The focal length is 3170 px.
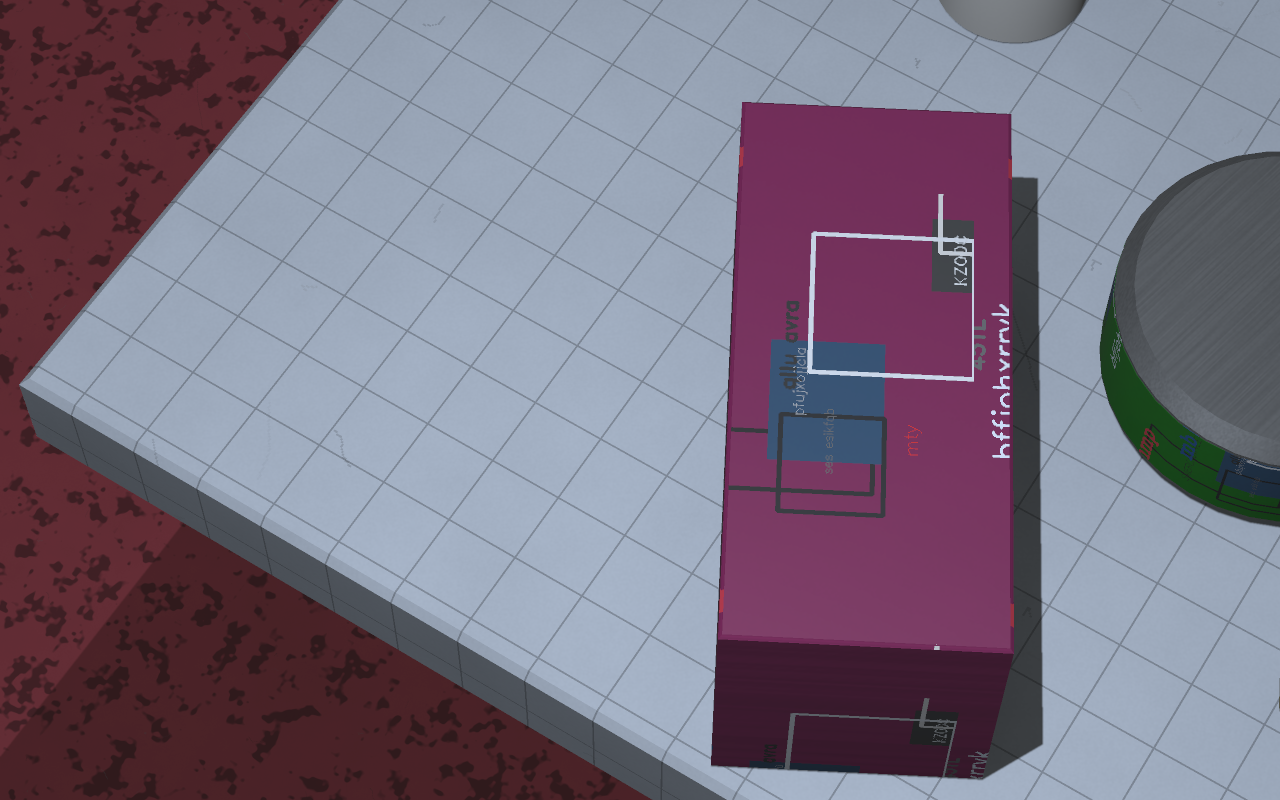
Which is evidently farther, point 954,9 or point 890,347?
point 954,9

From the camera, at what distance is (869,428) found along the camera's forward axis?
2.200 ft

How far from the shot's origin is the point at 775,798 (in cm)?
70.4

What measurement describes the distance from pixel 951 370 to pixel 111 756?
1.090 metres

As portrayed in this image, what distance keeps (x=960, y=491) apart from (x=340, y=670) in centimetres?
108.5

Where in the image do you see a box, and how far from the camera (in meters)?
(867, 443), 0.669 meters

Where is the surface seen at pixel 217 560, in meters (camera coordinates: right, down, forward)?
(-0.233, 0.088, 1.747)

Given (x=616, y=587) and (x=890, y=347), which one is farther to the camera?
(x=616, y=587)

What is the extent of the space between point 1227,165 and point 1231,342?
48 millimetres

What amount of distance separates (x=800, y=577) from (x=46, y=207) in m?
1.272

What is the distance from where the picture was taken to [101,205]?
185.9 centimetres

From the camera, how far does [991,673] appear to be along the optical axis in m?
0.655

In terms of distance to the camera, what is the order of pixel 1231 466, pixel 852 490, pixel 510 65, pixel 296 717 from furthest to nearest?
1. pixel 296 717
2. pixel 510 65
3. pixel 1231 466
4. pixel 852 490

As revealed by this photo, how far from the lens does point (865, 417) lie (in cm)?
67.2

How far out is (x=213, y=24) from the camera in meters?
1.922

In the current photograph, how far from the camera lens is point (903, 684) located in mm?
662

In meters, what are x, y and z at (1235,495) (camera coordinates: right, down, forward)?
(0.136, 0.022, 0.726)

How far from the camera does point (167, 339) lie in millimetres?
760
